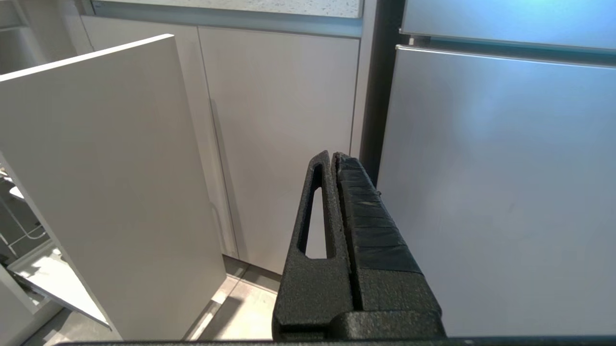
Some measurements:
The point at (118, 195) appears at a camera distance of 49.9 cm.
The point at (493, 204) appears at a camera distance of 45.1 cm.
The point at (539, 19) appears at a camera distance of 33.1 cm.
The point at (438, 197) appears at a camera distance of 48.3 cm.
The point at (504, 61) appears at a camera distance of 35.7 cm.
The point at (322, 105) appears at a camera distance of 56.5 cm.
